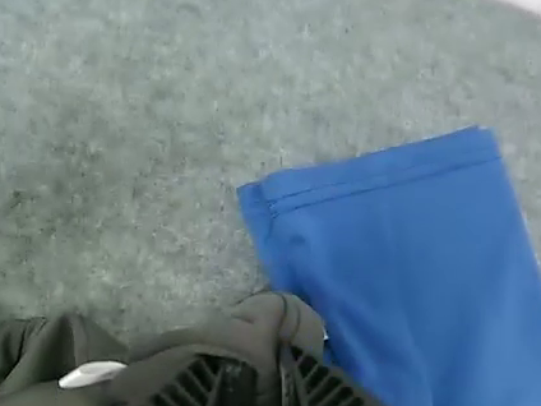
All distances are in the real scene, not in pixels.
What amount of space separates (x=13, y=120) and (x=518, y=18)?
1.075 ft

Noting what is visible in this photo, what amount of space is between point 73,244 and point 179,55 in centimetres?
11.8

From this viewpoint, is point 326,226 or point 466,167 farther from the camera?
point 466,167

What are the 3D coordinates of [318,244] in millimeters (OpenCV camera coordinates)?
(23, 20, 275)

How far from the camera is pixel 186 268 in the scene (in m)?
0.27

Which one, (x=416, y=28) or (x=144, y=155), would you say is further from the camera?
(x=416, y=28)

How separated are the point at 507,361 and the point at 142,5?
0.27 metres

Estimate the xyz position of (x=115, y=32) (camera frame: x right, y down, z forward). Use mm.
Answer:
(-80, -88, 313)

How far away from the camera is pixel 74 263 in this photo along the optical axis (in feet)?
0.85

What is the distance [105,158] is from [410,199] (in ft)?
0.51

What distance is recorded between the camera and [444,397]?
0.26 meters

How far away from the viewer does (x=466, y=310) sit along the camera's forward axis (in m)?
0.28

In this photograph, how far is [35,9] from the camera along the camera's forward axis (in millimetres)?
306

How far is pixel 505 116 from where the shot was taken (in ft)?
1.19

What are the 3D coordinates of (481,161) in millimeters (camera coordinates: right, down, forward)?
(121, -24, 326)

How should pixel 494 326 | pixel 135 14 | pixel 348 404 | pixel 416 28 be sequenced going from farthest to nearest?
pixel 416 28 > pixel 135 14 > pixel 494 326 > pixel 348 404

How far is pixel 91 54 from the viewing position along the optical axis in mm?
304

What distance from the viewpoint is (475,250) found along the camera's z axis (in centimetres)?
29.6

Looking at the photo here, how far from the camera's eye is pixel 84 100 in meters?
0.29

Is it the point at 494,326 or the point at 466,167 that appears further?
the point at 466,167

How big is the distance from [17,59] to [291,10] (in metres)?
0.15

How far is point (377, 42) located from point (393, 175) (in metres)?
0.10

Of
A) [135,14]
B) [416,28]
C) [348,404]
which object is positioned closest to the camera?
[348,404]
